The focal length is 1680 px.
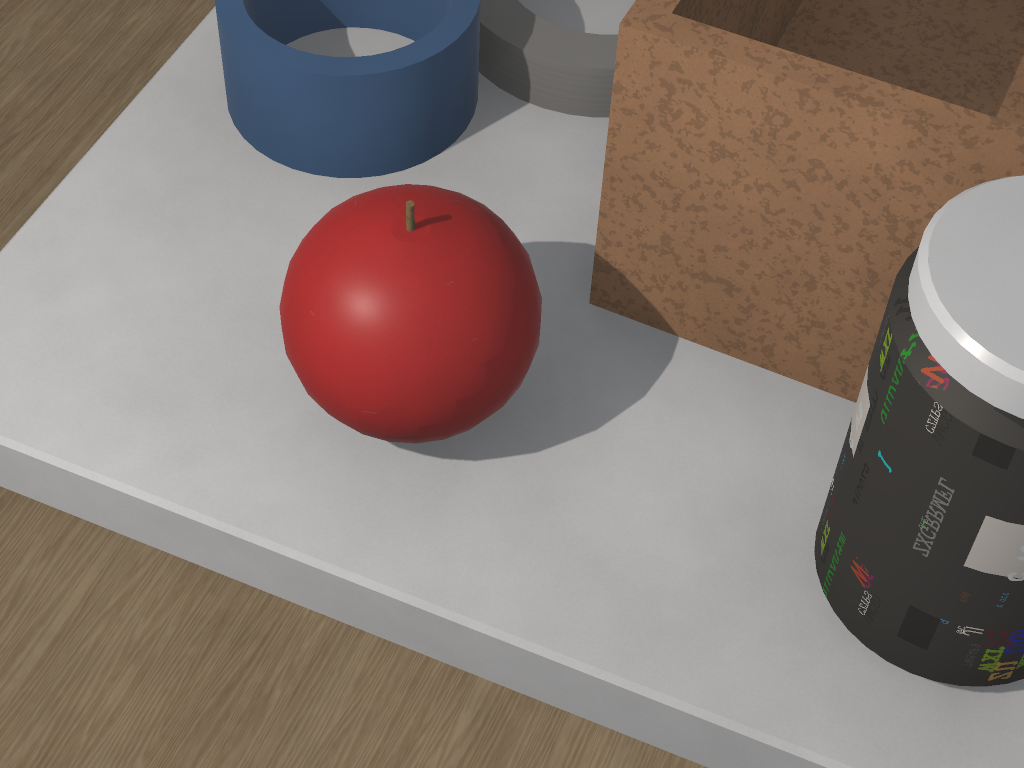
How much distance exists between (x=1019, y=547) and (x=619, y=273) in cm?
18.0

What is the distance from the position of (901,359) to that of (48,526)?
4.175 ft

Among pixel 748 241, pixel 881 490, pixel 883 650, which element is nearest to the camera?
pixel 881 490

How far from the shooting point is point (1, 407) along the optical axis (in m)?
0.54

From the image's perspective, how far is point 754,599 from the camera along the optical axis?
0.50m

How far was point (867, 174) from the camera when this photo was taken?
1.588ft

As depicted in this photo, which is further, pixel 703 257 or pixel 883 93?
pixel 703 257

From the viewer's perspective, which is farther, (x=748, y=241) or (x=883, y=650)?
(x=748, y=241)

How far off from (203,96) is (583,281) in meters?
0.17

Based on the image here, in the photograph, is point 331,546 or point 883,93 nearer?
point 883,93

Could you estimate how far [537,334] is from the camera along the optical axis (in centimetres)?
51.4

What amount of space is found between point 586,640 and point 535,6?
29.4cm

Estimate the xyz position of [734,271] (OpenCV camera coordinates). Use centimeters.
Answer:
(7.1, -3.6, 53.6)

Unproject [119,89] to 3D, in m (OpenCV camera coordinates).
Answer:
(-0.456, -0.342, 1.955)

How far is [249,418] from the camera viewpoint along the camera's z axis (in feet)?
1.77

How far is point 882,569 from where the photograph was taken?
1.516 feet

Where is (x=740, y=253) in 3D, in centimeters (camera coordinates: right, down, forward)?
(7.2, -4.1, 52.9)

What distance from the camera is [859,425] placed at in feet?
1.49

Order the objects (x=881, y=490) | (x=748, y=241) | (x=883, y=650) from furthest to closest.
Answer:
(x=748, y=241)
(x=883, y=650)
(x=881, y=490)

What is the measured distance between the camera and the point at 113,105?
1.94m

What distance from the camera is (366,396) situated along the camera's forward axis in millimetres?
493

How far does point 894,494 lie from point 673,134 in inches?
5.24

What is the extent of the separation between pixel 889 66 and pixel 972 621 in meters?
0.28
